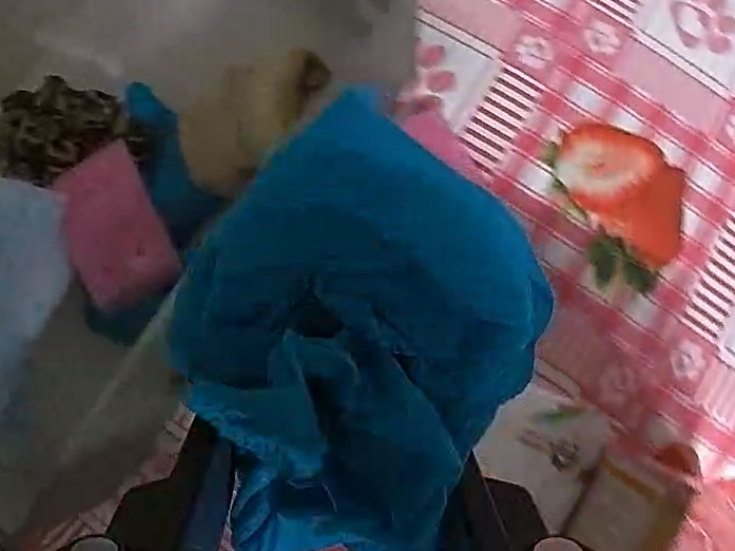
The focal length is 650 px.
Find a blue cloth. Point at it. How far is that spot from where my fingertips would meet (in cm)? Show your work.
Where the fingertips would meet: pixel (333, 440), depth ~ 12.9 cm
Blue cloth: pixel (360, 320), depth ~ 10.4 cm
Forward = object depth - fingertip depth = 10.4 - 12.9 = -2.5 cm
Right of the fingertips ~ 0.4 cm
Down from the fingertips ~ -2.7 cm
Straight-line distance = sqrt(forward**2 + right**2 + down**2) = sqrt((-2.5)**2 + 0.4**2 + (-2.7)**2) = 3.7 cm
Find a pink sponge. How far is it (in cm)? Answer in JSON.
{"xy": [124, 258], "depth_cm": 27.2}
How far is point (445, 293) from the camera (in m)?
0.104
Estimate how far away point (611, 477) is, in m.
0.214
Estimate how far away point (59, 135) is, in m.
0.296
